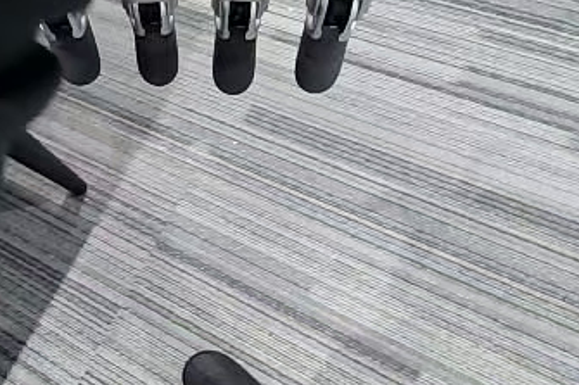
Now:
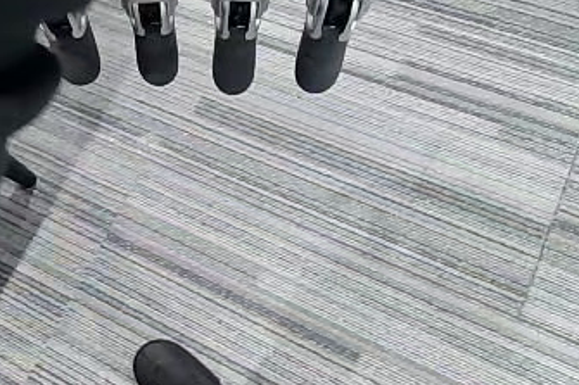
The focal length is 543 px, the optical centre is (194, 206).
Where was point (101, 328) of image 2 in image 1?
[149, 337]
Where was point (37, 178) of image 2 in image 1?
[87, 186]
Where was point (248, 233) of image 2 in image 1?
[300, 244]
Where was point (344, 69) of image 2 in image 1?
[402, 76]
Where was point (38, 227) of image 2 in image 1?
[88, 234]
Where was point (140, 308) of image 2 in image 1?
[190, 317]
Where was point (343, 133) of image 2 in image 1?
[400, 142]
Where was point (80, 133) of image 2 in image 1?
[130, 142]
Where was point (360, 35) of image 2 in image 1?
[416, 40]
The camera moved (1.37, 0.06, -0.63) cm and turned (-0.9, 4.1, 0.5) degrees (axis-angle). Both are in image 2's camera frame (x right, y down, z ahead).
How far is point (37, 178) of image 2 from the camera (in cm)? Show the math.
Match in image 1: (87, 186)
Lens distortion: small
With the camera's turn undone = (87, 186) rotated by (0.9, -4.1, -0.5) degrees = (46, 178)
Disparity in x = 46 − 37 = 9 px, too small to triangulate
Depth ≈ 70.1 cm
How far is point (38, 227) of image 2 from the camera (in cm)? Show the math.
Match in image 1: (88, 234)
Lens distortion: small
With the camera's turn undone = (88, 234) rotated by (0.9, -4.1, -0.5) degrees = (47, 227)
Disparity in x = 47 − 38 = 9 px, too small to triangulate
Depth ≈ 67.8 cm
